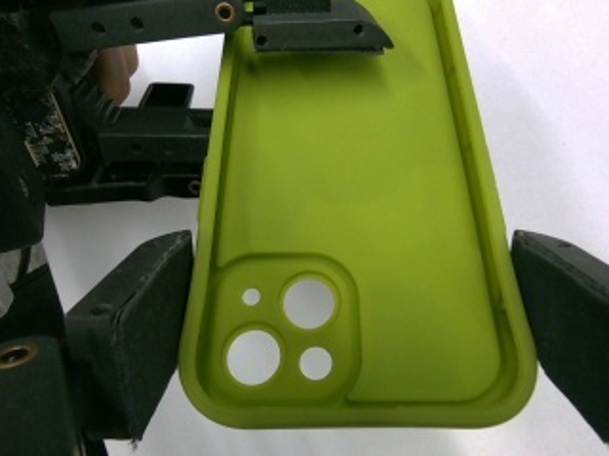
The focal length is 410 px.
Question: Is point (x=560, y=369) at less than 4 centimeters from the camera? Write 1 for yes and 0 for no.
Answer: 0

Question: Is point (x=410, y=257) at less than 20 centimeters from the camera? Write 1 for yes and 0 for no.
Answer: 1

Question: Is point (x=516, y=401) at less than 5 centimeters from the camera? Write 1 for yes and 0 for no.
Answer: 0

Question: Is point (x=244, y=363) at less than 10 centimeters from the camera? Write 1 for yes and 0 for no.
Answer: 0

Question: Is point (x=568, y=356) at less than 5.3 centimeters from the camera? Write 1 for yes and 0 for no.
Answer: 0

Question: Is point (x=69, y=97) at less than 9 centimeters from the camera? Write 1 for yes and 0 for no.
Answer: 0

